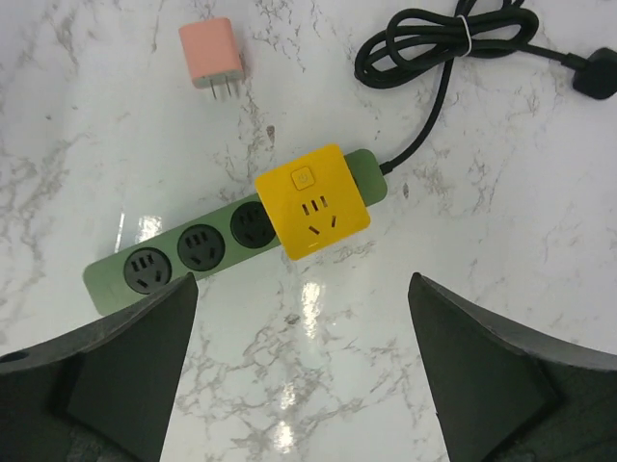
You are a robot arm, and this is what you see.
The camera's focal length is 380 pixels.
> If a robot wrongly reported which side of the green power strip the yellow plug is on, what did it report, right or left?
left
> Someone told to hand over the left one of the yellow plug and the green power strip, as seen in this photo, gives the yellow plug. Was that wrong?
yes
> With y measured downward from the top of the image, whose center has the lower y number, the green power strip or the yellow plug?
the yellow plug
